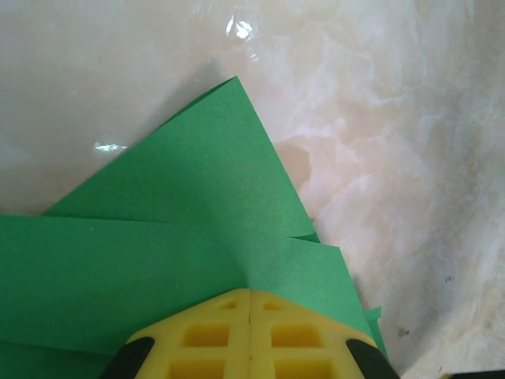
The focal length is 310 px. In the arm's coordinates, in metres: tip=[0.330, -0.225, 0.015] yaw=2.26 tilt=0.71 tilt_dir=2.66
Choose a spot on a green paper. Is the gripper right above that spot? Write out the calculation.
Green paper: at (207, 170)
Going straight down, the gripper lands at: (246, 302)
Offset right in the image ≈ -0.013 m
Offset up in the image ≈ 0.042 m
Image right, in the arm's axes = (cos(yaw), sin(yaw)) = (cos(2.26), sin(2.26)) = (-0.636, 0.772)
Image up, in the arm's axes = (-sin(yaw), cos(yaw)) = (-0.772, -0.636)
Move = offset right × image right + offset up × image up = -0.013 × (-0.636, 0.772) + 0.042 × (-0.772, -0.636) = (-0.024, -0.037) m
Target = tip + move = (0.330, -0.225) + (-0.024, -0.037) = (0.306, -0.262) m
Length of the move = √((-0.024)² + (-0.037)²) = 0.044 m
Lined up (within 0.02 m)? 0.044 ≥ 0.02, so no
